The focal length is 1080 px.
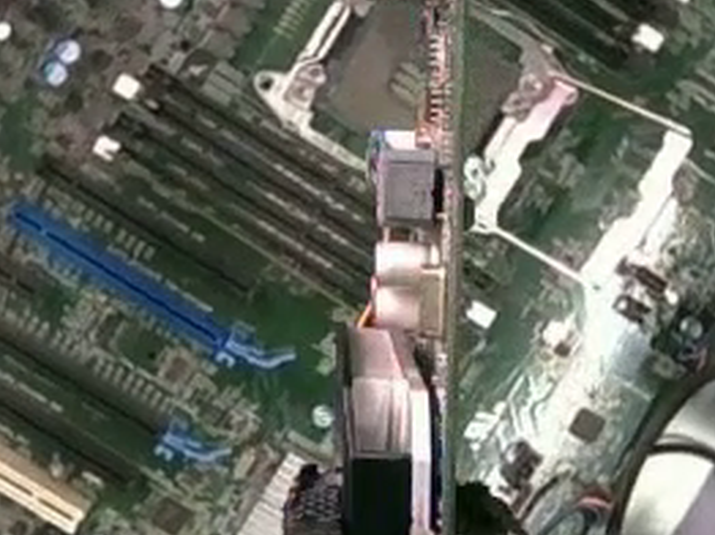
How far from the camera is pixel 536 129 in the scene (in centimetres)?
38.4

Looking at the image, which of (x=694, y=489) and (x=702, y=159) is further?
(x=694, y=489)

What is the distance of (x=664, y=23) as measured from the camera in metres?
0.38

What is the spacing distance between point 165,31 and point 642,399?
0.22 metres

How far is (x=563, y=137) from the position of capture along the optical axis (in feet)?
1.29

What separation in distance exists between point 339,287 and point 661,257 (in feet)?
0.39

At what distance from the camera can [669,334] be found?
1.324 ft

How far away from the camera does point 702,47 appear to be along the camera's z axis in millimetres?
394

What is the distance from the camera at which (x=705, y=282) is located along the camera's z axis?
401 mm

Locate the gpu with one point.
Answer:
[410, 266]

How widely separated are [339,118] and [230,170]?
44 mm

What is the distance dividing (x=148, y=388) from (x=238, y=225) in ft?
0.23

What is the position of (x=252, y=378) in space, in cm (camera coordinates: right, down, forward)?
(-3.9, 4.0, 39.8)

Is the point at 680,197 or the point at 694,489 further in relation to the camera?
the point at 694,489

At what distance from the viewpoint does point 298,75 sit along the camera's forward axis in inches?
15.13

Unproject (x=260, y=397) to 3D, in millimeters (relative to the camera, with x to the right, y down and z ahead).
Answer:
(-36, 47, 399)

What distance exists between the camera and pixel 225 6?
0.38 m
